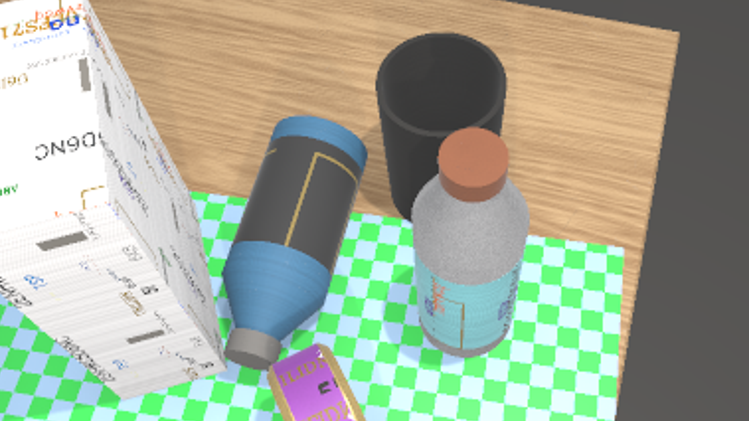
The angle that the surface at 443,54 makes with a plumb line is 1°.
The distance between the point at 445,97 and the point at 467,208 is 16.7 centimetres.
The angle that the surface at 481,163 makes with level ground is 0°.
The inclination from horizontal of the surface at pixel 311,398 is 6°.
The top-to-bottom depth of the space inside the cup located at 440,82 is 10.1 centimetres.
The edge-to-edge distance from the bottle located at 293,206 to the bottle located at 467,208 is 5.0 centimetres.
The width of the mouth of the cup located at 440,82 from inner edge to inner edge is 6.5 centimetres.
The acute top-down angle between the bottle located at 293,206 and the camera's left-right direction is 76°.
